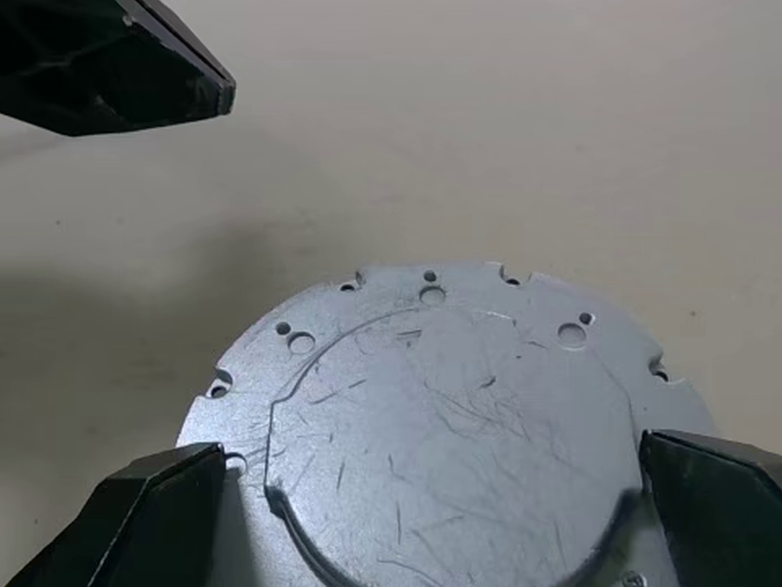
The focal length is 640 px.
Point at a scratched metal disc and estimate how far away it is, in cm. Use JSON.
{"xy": [443, 486], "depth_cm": 9.2}
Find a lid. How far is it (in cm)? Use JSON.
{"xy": [443, 521], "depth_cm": 8.9}
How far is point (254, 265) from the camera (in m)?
0.19
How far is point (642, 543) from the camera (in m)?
0.09
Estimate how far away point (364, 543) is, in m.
0.09
